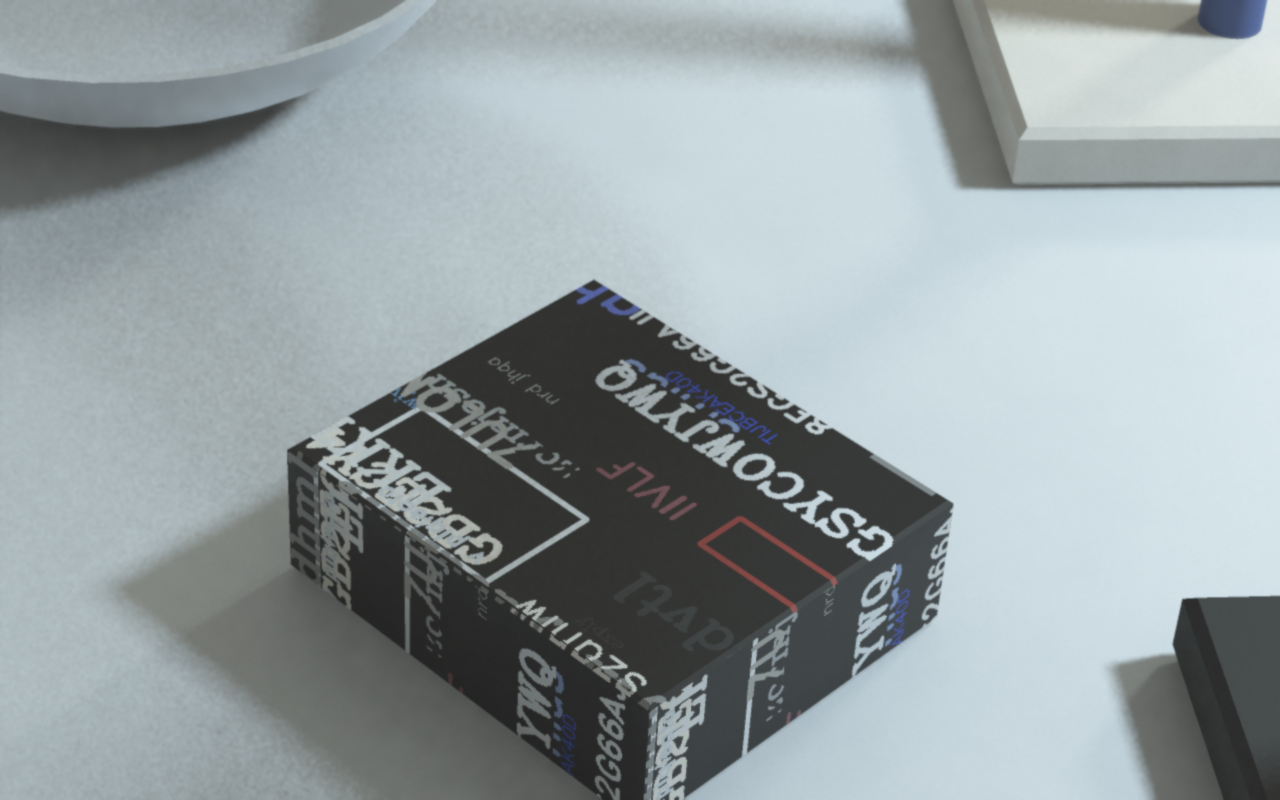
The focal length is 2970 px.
The box at 617,543 is at a depth of 50 cm.
Looking through the camera, the surface at 897,549 is about 51 cm away.
The surface at 183,413 lies at roughly 57 cm from the camera.
The estimated depth of the surface at 967,1 from the camera is 69 cm.
Judging by eye, the surface at 70,409 is 57 cm from the camera.
The vector from the surface at 967,1 to the box at 617,543 has a length of 23 cm.
Measured in 3D, the distance from the surface at 183,413 to the surface at 70,409 is 2 cm.
The z-distance from the camera to the surface at 607,528 is 51 cm.
